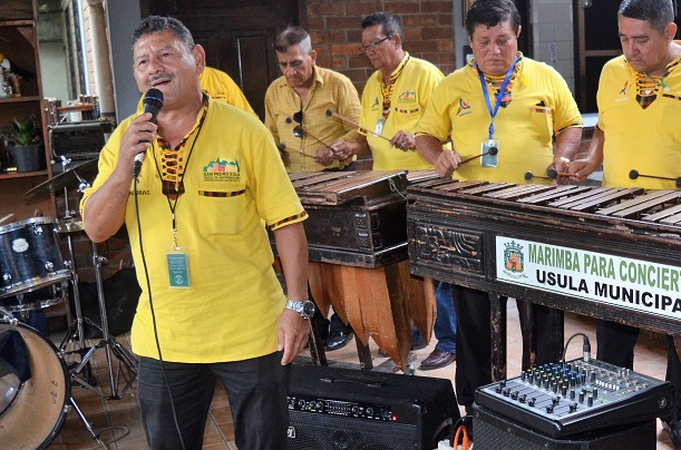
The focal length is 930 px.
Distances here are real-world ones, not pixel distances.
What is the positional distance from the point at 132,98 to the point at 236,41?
81 centimetres

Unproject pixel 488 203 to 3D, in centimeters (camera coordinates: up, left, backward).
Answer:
(7, -47, -290)

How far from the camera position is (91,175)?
15.3 feet

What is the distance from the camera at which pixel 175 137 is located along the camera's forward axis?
8.86 ft

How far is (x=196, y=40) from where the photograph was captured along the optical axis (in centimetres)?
628

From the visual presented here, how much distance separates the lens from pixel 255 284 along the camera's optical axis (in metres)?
2.75

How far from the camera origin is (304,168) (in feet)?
17.3

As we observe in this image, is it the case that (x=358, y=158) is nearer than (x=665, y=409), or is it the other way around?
(x=665, y=409)

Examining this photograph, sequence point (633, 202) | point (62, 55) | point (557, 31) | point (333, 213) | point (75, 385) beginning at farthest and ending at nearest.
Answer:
point (62, 55) → point (557, 31) → point (75, 385) → point (333, 213) → point (633, 202)

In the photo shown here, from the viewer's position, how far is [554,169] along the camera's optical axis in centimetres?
351

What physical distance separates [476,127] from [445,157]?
0.30 m

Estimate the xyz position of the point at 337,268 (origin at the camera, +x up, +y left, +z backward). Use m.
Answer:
(-0.18, 0.01, -3.73)

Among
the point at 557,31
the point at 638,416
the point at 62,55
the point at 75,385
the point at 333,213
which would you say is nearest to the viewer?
the point at 638,416

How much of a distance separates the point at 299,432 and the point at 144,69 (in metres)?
1.36

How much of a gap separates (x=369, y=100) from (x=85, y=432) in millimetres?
2242

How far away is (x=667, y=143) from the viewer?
11.0ft

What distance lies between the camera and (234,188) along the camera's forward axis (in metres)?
2.69

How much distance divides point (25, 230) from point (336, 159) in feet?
5.57

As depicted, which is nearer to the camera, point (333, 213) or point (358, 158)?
point (333, 213)

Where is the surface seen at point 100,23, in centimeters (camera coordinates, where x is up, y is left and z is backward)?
(137, 163, -654)

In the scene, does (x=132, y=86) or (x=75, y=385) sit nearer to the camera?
(x=75, y=385)

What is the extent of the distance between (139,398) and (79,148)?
3611 millimetres

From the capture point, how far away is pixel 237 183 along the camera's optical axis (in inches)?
106
